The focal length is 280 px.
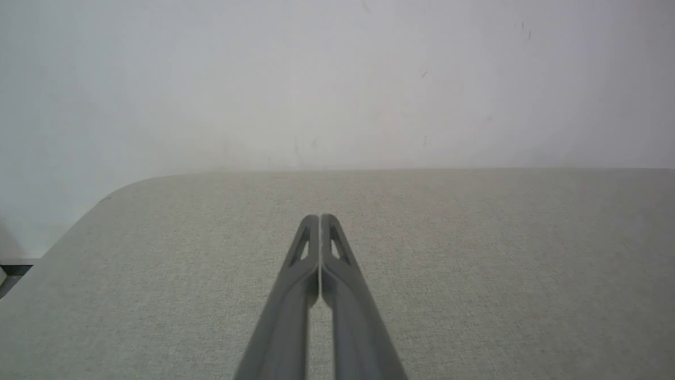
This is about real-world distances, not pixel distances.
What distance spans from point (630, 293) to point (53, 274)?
0.525 meters

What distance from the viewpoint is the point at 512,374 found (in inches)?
7.09

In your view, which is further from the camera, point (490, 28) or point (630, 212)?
point (490, 28)

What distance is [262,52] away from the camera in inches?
18.46

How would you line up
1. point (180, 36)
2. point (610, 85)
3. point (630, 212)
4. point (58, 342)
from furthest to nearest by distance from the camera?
point (610, 85) > point (180, 36) > point (630, 212) > point (58, 342)

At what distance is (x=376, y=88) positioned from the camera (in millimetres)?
517

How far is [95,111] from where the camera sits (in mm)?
497

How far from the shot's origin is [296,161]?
588mm

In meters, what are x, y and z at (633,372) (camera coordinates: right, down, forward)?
(0.197, 0.122, 0.181)

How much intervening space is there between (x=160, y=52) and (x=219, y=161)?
0.718ft

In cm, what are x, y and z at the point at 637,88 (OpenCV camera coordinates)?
(61.8, -20.8, 55.5)

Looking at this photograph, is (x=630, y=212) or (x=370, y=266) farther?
(x=630, y=212)

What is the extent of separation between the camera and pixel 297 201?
0.347 meters

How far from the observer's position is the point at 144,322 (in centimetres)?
21.0

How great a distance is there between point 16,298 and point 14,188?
54.5cm

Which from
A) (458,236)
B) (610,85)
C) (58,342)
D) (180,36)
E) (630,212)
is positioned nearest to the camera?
(58,342)

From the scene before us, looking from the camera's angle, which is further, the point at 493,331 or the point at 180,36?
the point at 180,36

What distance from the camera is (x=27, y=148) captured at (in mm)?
523

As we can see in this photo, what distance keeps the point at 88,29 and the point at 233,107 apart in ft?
0.842

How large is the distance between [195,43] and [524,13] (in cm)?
56.0

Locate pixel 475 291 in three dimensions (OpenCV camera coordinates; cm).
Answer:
(11.0, 8.2, 23.0)

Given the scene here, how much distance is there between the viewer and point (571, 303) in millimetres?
221

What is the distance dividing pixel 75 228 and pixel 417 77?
564 millimetres
